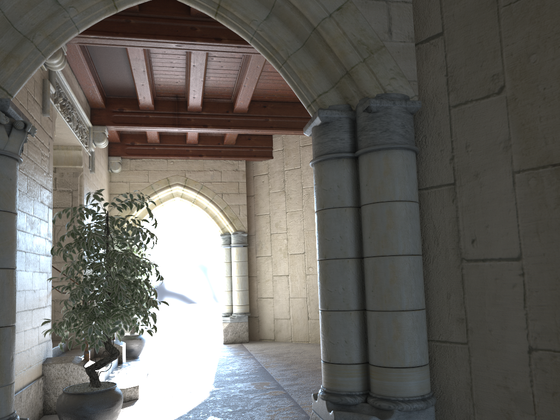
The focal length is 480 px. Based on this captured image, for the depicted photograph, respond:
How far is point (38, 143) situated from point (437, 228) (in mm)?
3101

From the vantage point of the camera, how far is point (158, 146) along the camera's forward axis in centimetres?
755

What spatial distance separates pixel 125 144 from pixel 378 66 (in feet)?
19.8

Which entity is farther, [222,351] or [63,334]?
[222,351]

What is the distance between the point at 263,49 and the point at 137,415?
2.78 meters

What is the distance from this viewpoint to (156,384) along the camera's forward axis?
4732mm

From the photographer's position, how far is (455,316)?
2069 mm

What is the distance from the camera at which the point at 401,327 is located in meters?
2.02

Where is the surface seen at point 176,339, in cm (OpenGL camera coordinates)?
(-178, -186, -838)

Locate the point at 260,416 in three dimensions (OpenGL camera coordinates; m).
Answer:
(-0.14, -1.32, -3.48)

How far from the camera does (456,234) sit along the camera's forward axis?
208 centimetres

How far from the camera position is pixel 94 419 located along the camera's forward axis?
298 centimetres

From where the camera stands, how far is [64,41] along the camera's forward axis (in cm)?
213

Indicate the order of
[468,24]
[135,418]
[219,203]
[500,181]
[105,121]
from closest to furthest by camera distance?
[500,181] → [468,24] → [135,418] → [105,121] → [219,203]

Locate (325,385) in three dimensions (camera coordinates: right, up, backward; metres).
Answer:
(0.20, -0.69, -2.20)

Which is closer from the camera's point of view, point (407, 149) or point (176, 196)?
point (407, 149)

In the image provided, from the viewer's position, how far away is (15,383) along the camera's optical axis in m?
3.15

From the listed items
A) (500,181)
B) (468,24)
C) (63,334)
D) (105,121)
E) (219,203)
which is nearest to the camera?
(500,181)

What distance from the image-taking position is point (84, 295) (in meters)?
3.10

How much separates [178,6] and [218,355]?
4253 millimetres

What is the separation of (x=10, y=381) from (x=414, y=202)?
183 centimetres

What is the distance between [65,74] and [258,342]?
476cm
